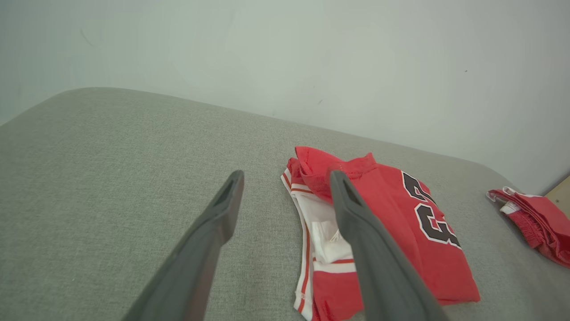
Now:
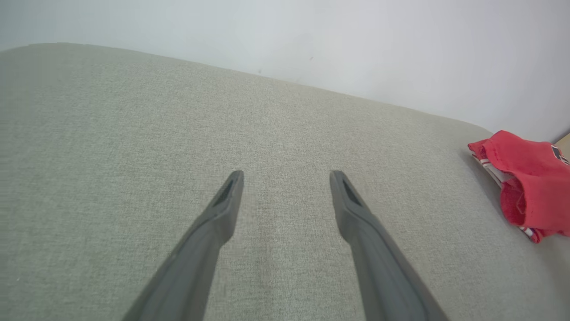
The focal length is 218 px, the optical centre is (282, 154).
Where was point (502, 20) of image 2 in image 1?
[493, 68]
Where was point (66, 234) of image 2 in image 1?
[114, 244]
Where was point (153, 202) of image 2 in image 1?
[186, 221]
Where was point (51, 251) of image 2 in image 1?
[101, 257]
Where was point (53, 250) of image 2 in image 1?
[103, 257]
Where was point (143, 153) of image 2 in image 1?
[178, 180]
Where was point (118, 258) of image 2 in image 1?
[157, 267]
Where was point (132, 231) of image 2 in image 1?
[168, 244]
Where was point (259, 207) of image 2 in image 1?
[275, 230]
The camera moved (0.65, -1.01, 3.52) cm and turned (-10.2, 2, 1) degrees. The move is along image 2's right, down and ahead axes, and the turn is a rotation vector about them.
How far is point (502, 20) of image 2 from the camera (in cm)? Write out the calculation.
In image 1: (493, 68)
Lens distortion: too large to triangulate
Estimated depth ≈ 52.0 cm
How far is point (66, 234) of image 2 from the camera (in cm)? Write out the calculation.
In image 1: (114, 244)
Lens distortion: too large to triangulate
Estimated depth ≈ 14.0 cm
